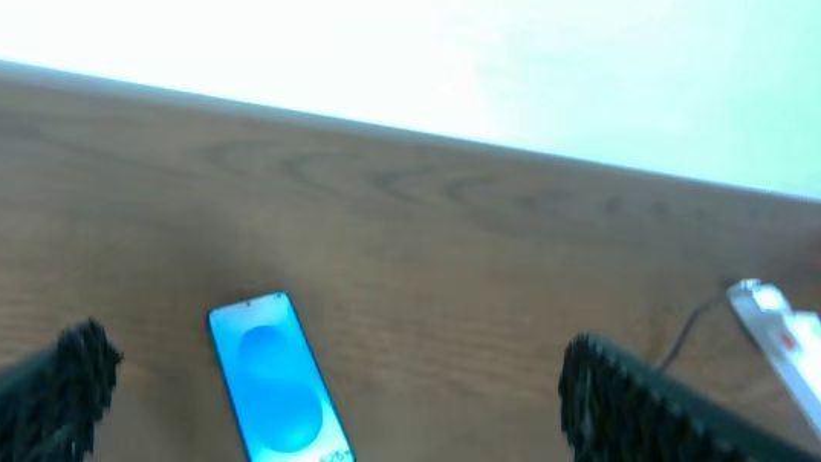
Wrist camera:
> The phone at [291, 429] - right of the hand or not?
no
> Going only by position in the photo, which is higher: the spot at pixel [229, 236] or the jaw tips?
the spot at pixel [229, 236]
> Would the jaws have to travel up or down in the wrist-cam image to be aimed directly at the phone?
down
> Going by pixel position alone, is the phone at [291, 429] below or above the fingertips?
below
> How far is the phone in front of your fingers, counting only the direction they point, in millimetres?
181 millimetres
